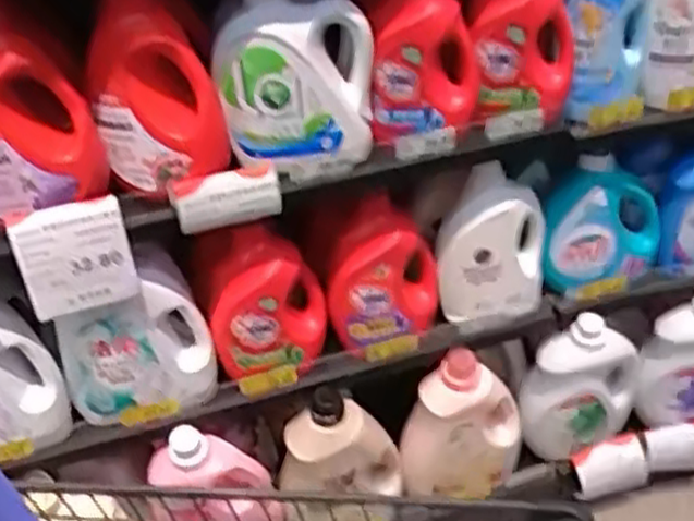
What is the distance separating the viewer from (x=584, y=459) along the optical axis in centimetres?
166.7

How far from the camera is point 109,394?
4.353 feet

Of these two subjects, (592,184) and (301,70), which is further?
(592,184)

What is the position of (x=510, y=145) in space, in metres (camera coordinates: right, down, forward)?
(0.246, -0.173, 1.268)

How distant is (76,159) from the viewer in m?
1.143

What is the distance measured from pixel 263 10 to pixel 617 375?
38.82 inches

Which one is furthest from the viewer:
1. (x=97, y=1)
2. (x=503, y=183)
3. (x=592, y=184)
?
(x=592, y=184)

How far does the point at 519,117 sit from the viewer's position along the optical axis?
126.0cm

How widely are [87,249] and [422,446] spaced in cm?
77.3

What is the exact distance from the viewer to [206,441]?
1385 millimetres

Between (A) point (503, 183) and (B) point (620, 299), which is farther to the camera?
(B) point (620, 299)

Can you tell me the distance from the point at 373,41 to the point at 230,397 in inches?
24.91

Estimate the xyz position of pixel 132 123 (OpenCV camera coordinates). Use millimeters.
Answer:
(-282, -180, 1120)

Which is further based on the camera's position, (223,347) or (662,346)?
(662,346)

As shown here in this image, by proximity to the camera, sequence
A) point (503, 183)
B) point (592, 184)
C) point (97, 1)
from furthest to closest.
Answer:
point (592, 184)
point (503, 183)
point (97, 1)

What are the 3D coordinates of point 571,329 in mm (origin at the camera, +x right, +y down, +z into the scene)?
(406, 125, 1516)

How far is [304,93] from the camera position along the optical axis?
115.8cm

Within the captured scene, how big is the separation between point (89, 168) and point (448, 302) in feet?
2.195

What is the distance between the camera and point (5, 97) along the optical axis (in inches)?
41.63

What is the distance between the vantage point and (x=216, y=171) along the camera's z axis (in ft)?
3.970

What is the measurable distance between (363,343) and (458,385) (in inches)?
7.38

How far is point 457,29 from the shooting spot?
123.3 cm

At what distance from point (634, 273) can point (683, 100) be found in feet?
1.098
